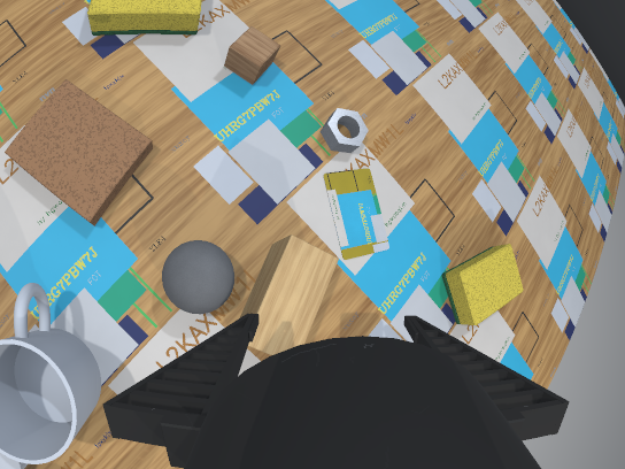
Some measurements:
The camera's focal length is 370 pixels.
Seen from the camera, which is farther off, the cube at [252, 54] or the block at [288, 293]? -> That would be the cube.
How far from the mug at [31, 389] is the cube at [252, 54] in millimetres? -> Best guess: 354 mm.
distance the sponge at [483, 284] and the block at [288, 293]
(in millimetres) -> I get 227 mm.
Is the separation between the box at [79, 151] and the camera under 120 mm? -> No
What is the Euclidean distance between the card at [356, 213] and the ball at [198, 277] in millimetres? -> Looks like 176 mm.
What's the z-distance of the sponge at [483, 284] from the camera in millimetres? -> It's about 370 mm away.
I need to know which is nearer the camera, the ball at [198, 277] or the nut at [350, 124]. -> The ball, by the look of it.
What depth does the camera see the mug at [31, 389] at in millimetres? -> The depth is 229 mm.
